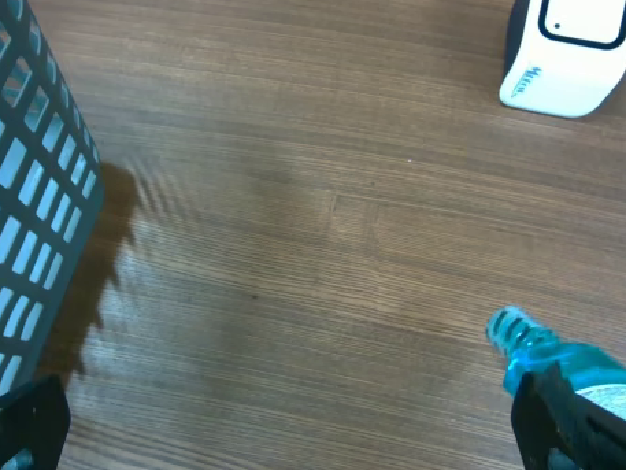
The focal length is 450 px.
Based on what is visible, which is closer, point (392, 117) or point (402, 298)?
point (402, 298)

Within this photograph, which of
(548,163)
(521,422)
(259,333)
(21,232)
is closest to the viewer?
(521,422)

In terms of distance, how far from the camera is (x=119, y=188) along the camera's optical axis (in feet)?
1.252

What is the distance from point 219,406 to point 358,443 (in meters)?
0.104

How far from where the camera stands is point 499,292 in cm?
36.6

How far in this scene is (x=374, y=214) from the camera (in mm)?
386

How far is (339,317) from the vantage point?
0.352 meters

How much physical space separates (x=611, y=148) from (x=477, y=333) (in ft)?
0.742

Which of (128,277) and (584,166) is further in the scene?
(584,166)

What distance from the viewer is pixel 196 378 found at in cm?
32.9

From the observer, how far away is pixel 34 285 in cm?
27.8

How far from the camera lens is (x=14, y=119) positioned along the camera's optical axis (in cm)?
22.4

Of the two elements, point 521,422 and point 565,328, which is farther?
point 565,328

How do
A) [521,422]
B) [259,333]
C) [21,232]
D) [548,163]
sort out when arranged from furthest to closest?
[548,163] > [259,333] > [21,232] > [521,422]

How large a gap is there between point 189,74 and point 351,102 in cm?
16.0

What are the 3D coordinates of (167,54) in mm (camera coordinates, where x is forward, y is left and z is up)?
(438, 146, 181)

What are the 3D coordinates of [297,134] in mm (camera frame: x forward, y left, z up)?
(411, 15, 92)

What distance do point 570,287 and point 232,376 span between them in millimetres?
282

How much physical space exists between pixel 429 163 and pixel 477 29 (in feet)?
0.566

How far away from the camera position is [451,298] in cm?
36.2

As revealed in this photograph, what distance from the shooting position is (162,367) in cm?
33.0

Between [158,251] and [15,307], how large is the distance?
0.119m

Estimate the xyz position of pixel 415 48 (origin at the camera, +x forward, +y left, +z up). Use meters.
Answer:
(0.454, -0.103, 0.188)
